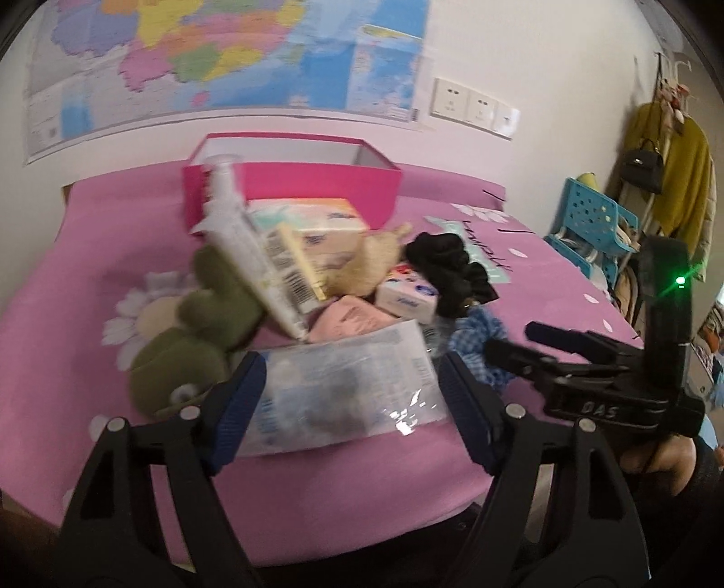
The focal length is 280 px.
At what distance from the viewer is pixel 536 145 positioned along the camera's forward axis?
1.875 ft

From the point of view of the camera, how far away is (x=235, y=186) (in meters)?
0.252

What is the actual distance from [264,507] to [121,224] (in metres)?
0.440

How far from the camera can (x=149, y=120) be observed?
34.5 cm

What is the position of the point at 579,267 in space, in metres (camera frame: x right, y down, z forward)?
(0.734, -0.052, 0.669)

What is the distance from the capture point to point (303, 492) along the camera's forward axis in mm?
128

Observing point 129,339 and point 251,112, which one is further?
point 251,112

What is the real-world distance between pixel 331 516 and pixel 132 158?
61.6 centimetres

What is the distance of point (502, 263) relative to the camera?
0.381 meters

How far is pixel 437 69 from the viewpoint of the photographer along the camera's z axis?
42.0cm

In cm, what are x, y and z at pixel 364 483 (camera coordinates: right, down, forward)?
(0.8, 12.1, 13.7)

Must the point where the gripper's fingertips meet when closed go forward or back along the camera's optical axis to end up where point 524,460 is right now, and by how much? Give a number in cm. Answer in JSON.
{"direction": "back", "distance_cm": 8.3}

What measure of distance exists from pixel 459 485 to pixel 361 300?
17.8cm

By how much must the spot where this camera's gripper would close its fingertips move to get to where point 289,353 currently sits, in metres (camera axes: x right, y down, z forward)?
(-0.043, 0.014, 0.058)

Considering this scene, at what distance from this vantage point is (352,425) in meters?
0.158

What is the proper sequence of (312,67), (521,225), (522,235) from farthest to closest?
(521,225)
(522,235)
(312,67)

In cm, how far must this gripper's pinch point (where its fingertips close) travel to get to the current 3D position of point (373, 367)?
5.9

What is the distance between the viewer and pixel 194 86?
339 millimetres

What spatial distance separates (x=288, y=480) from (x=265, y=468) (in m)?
0.015

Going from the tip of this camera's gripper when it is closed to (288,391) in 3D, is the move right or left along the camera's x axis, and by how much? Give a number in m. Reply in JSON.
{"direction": "left", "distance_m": 0.039}

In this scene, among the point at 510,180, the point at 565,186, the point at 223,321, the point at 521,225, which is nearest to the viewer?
the point at 223,321

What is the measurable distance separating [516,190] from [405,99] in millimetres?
425

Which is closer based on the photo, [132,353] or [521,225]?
[132,353]

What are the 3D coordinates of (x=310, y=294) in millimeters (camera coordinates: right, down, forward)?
(-31, 7, 210)

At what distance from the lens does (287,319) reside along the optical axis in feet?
0.655

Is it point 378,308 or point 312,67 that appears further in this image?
point 312,67
